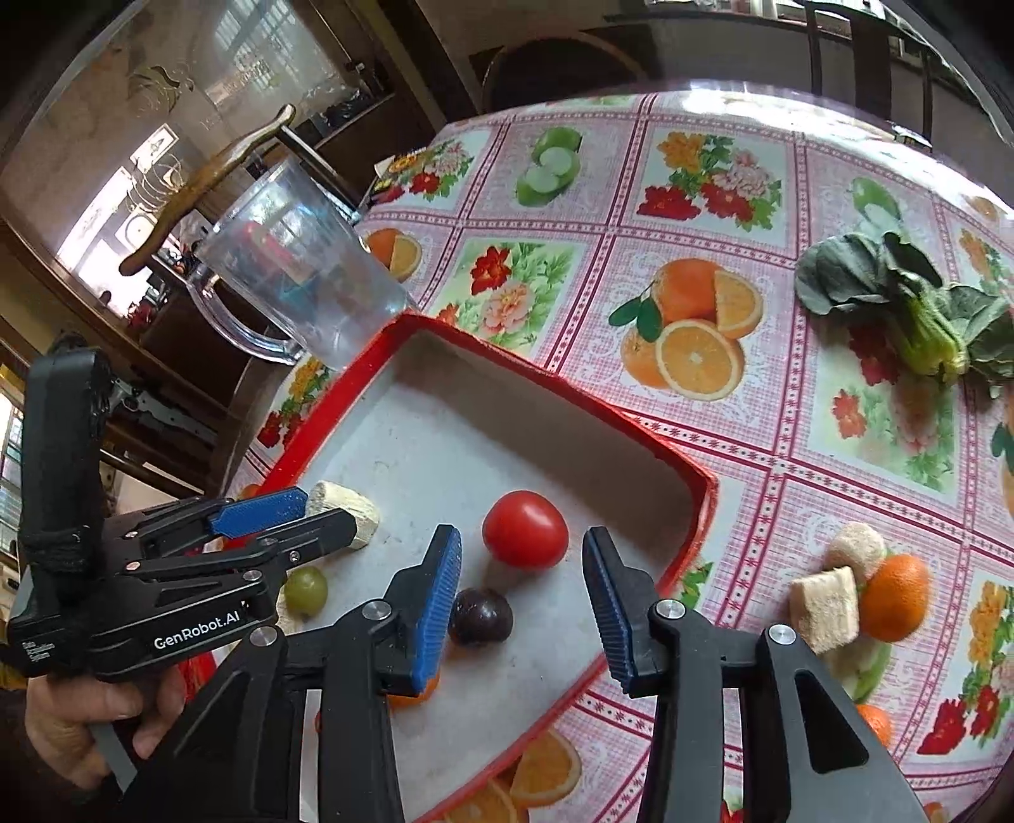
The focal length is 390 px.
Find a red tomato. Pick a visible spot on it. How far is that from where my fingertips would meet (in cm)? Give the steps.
Where the fingertips would meet: at (520, 543), depth ~ 12.9 cm
Red tomato: at (523, 527), depth ~ 14.4 cm
Ahead = object depth - fingertip depth = 14.4 - 12.9 = 1.5 cm
Right of the fingertips ~ 0.1 cm
Down from the fingertips ~ -0.2 cm
Total distance = sqrt(ahead**2 + right**2 + down**2) = sqrt(1.5**2 + 0.1**2 + (-0.2)**2) = 1.5 cm
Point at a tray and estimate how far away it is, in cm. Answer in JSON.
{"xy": [438, 421], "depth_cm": 21.4}
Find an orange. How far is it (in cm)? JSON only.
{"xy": [698, 364], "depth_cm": 17.5}
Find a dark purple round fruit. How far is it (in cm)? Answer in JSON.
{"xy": [480, 613], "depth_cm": 14.0}
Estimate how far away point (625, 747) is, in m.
0.12
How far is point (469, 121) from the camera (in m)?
0.31
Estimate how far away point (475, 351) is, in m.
0.20
